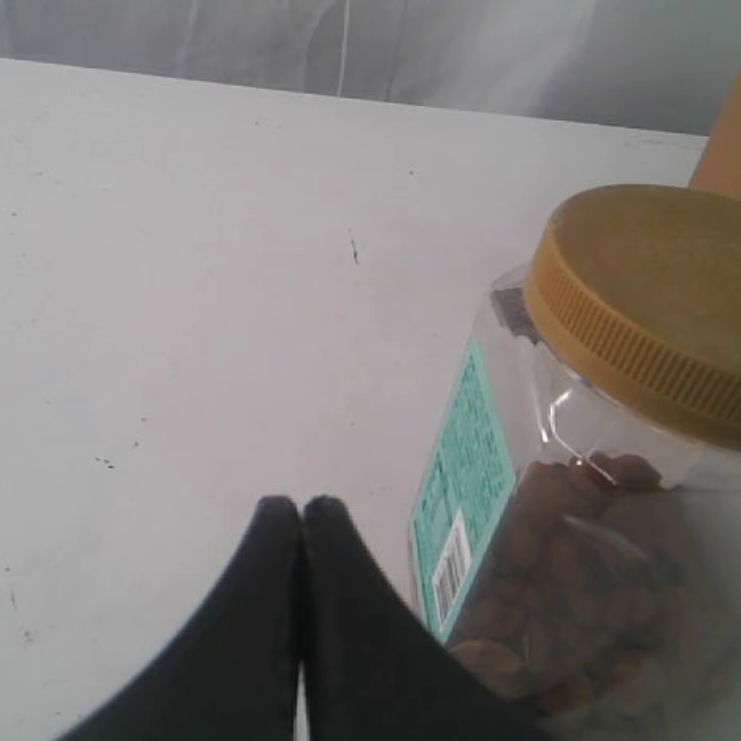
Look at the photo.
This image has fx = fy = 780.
**Would it be wrong to say the lid at x=665, y=289 is in the right half of the picture?**
no

**Would the jar at x=605, y=524 be in the half of this photo touching the neighbouring image if the neighbour went on the left?**
no

**Pushing it away from the image centre, which direction does the jar at x=605, y=524 go: left or right?**
right

**To fix the centring error on the lid at x=665, y=289, should the camera be rotated right or left?**
right

